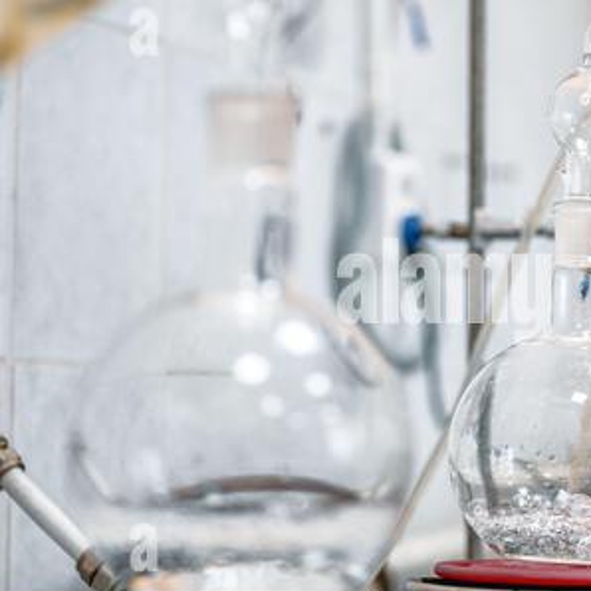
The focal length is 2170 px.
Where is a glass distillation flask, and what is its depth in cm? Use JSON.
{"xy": [574, 381], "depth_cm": 112.5}
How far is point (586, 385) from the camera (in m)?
1.12
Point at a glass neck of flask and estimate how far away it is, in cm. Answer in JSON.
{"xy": [584, 270], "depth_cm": 116.8}
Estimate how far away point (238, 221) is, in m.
1.08
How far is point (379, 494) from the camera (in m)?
1.09
